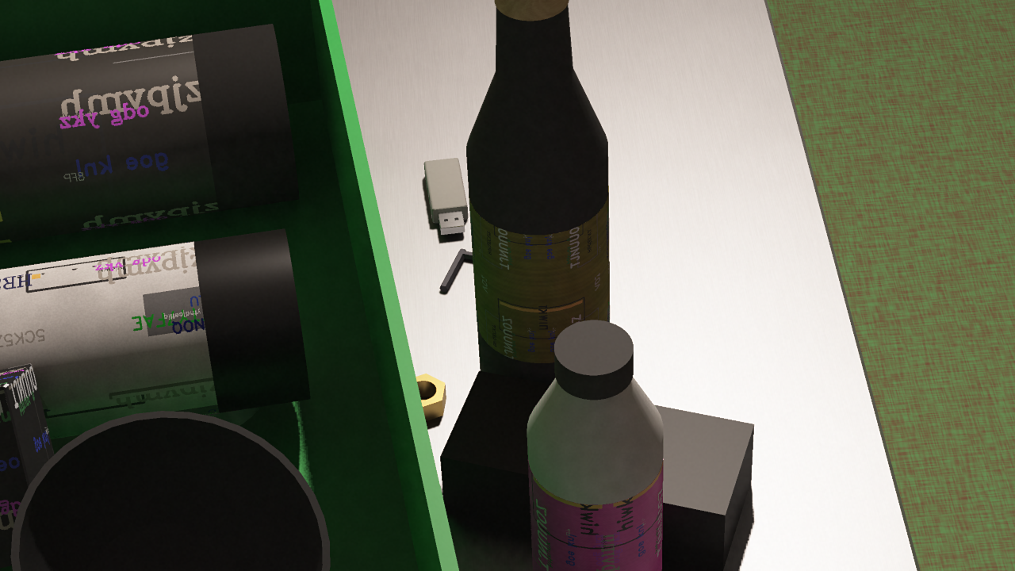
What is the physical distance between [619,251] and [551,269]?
15.4cm

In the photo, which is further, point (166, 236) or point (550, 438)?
point (166, 236)

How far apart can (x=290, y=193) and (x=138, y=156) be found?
0.079 m

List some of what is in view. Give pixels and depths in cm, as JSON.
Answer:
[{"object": "plug", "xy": [446, 194], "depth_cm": 113.6}]

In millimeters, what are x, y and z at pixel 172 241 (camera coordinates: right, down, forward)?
(-166, -22, 1128)

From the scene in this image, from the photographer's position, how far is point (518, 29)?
2.953 ft

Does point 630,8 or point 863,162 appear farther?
point 863,162

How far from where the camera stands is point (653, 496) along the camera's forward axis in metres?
0.890

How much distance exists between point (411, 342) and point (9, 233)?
0.668ft

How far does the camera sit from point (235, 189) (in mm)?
1101

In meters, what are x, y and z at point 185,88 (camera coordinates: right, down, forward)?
(-0.153, -0.094, 1.083)

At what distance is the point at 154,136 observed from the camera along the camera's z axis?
3.541ft

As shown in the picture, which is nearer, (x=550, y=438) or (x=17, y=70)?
(x=550, y=438)

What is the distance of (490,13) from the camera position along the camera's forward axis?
1.265 metres

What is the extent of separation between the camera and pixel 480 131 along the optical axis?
0.942m

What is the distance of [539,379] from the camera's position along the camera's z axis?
3.308 feet

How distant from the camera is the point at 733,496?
953 mm

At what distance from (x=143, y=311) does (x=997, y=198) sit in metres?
1.338
